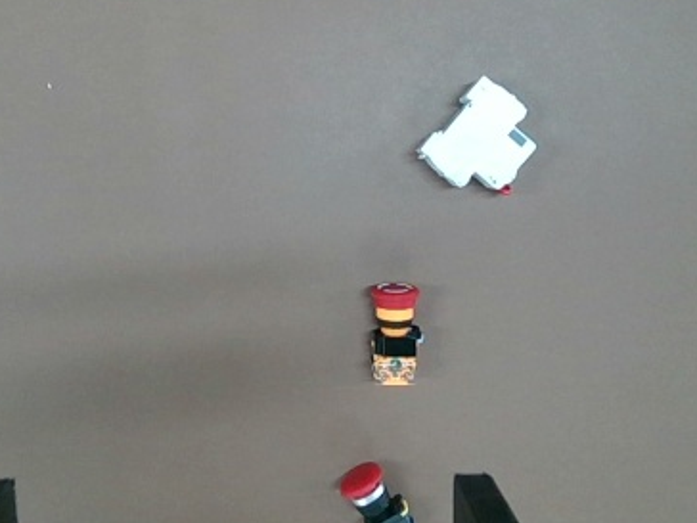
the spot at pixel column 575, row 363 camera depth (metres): 0.626
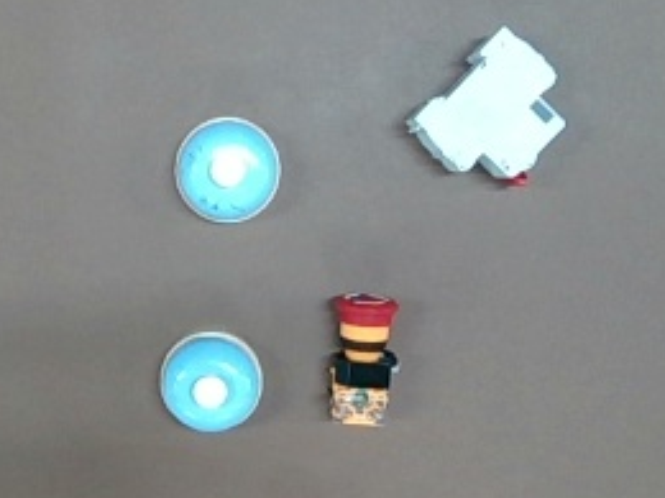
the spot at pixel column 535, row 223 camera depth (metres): 0.635
